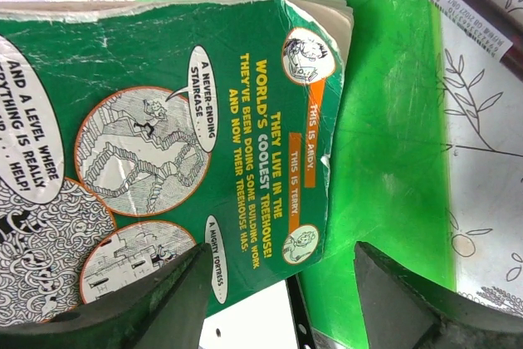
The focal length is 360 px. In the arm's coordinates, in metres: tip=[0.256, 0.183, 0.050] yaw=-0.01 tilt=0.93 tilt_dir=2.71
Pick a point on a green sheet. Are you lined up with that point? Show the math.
Green sheet: pixel (390, 195)
Where the gripper would land if lowered vertically: (356, 210)
Gap right in the picture ≈ 0.017 m
Gap up in the picture ≈ 0.015 m
Picture right, in the arm's axes = (cos(yaw), sin(yaw)) = (cos(-0.01), sin(-0.01)) = (1.000, -0.010)
Picture up, in the arm's axes = (-sin(yaw), cos(yaw)) = (0.010, 1.000)
Move = gap right × picture right + gap up × picture up = 0.017 × (1.000, -0.010) + 0.015 × (0.010, 1.000) = (0.017, 0.015) m
Target = tip + move = (0.256, 0.183) + (0.017, 0.015) = (0.273, 0.198) m
Length of the move = √(0.017² + 0.015²) = 0.023 m
Lined up (within 0.02 m)? 0.023 ≥ 0.02, so no
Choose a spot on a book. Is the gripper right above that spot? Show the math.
Book: pixel (133, 116)
Where the gripper would land if lowered vertically: (356, 210)
Gap right in the picture ≈ -0.017 m
Gap up in the picture ≈ 0.060 m
Picture right, in the arm's axes = (cos(yaw), sin(yaw)) = (cos(-0.01), sin(-0.01)) = (1.000, -0.010)
Picture up, in the arm's axes = (-sin(yaw), cos(yaw)) = (0.010, 1.000)
Move = gap right × picture right + gap up × picture up = -0.017 × (1.000, -0.010) + 0.060 × (0.010, 1.000) = (-0.016, 0.060) m
Target = tip + move = (0.256, 0.183) + (-0.016, 0.060) = (0.240, 0.243) m
Length of the move = √((-0.016)² + 0.060²) = 0.062 m
Lined up (within 0.02 m)? 0.062 ≥ 0.02, so no
